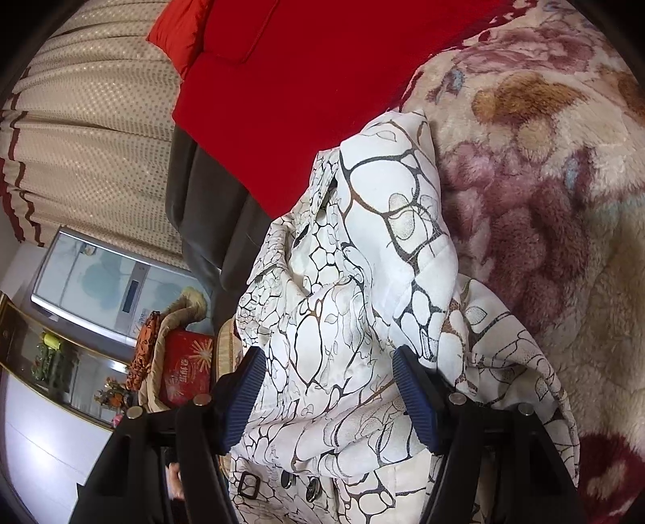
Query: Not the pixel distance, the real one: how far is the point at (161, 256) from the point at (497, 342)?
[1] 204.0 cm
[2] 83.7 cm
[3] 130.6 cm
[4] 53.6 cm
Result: 3
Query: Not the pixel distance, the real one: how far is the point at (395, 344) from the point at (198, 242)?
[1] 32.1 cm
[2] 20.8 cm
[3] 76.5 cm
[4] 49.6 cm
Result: 3
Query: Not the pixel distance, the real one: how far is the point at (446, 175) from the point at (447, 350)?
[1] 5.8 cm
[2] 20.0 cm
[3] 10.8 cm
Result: 3
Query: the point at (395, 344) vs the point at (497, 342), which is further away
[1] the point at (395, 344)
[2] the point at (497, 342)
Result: 1
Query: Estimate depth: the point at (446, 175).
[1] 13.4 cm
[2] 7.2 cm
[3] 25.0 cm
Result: 1
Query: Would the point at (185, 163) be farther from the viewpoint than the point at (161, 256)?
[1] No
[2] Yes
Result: 1
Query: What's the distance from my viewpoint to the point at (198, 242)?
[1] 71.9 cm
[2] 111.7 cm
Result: 1
